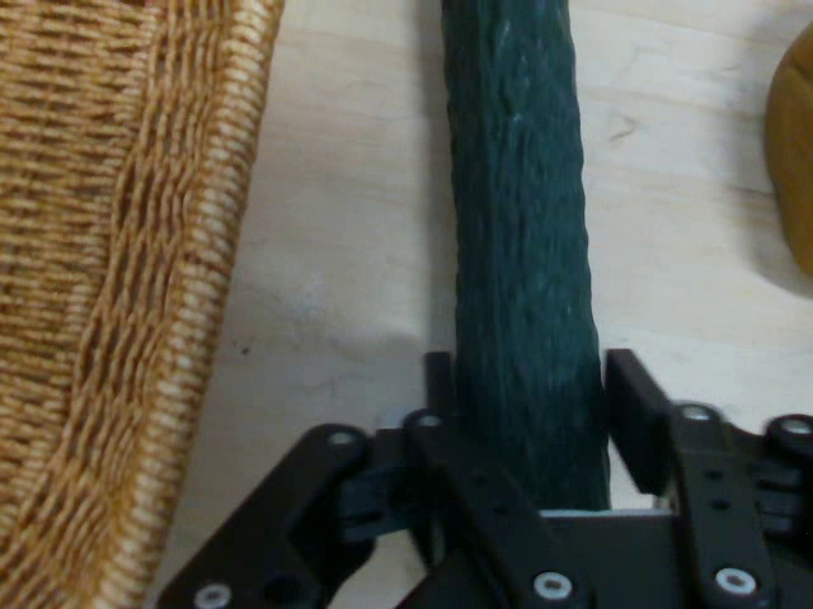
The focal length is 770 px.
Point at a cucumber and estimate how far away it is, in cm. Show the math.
Pixel: (513, 190)
Edges: (457, 258), (588, 251)
Size in pixels = sqrt((588 - 457)^2 + (258 - 251)^2) = 131 px
Physical size ≈ 3.3 cm
Depth = focal length * physical size / size in pixels = 770 * 3.3 / 131 = 19.4 cm
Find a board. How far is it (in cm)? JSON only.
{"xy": [342, 254], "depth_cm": 22.6}
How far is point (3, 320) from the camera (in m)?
0.208
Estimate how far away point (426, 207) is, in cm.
23.0
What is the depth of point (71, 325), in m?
0.209
